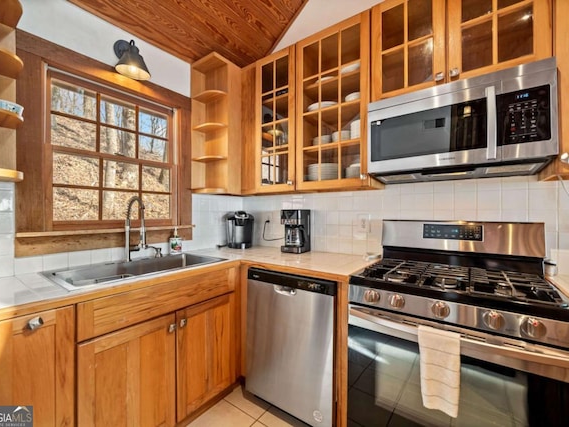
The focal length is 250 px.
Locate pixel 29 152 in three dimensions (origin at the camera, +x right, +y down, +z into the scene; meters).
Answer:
(-1.35, -0.32, 1.38)

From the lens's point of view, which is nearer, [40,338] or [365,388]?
[40,338]

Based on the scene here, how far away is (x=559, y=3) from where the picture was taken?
3.45ft

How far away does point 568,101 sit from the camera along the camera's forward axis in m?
1.04

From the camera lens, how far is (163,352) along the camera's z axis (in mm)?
1310

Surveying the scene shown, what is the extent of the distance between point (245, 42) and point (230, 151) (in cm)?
88

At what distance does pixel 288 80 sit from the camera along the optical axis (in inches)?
73.4

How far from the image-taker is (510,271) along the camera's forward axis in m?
1.32

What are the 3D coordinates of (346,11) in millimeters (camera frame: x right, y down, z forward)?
(453, -1469, 1845)

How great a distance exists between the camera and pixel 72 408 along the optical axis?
3.34ft

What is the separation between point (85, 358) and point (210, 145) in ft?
5.38

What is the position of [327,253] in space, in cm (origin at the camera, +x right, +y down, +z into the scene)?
(34, 31, 196)

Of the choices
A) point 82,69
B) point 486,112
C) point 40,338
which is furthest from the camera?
point 82,69

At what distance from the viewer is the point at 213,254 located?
78.1 inches

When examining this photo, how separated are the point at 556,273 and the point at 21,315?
2330 mm

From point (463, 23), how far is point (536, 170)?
823mm

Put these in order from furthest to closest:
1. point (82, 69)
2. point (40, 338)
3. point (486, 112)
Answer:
point (82, 69) → point (486, 112) → point (40, 338)

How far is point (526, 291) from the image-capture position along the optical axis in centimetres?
100

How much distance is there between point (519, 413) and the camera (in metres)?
0.87

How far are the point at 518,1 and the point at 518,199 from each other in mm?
967

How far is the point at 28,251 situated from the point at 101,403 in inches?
34.2

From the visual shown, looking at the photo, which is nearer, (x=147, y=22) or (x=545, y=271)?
(x=545, y=271)
